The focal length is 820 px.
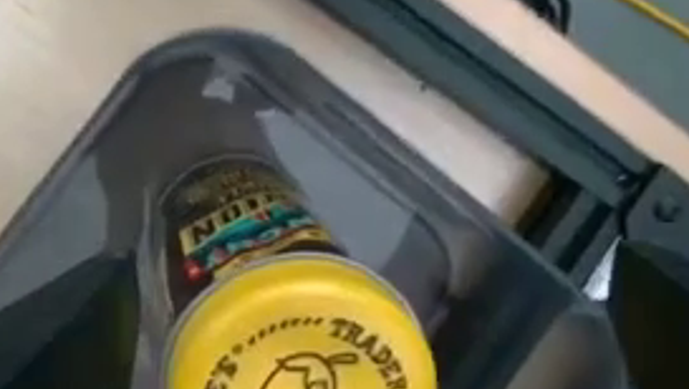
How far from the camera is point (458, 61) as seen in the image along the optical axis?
24.4cm

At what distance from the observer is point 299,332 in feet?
0.472

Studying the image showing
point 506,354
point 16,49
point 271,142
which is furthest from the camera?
point 506,354

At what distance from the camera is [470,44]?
23.9 cm

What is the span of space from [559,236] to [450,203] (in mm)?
35

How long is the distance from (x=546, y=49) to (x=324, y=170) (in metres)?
0.080

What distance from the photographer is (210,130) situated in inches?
9.55

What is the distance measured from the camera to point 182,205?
0.698ft

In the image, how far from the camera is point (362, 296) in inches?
5.73

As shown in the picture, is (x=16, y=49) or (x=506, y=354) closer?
(x=16, y=49)

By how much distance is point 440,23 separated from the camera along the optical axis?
236 millimetres

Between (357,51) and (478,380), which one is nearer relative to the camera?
(357,51)

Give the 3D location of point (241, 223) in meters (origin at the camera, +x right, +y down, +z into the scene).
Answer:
(-0.023, 0.006, 0.179)

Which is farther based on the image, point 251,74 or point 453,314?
point 453,314

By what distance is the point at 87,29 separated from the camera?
0.229m

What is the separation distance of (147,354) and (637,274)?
0.184m

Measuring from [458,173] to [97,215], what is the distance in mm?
114

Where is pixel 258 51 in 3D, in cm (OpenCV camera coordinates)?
(-2.6, -4.3, 24.2)

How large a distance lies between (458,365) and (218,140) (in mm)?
106

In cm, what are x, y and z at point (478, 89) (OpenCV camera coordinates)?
(4.0, -3.2, 24.8)

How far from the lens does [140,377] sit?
0.256 m

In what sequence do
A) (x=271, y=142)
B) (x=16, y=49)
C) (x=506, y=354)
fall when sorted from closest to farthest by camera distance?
(x=16, y=49) → (x=271, y=142) → (x=506, y=354)

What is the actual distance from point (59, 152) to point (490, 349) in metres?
0.148
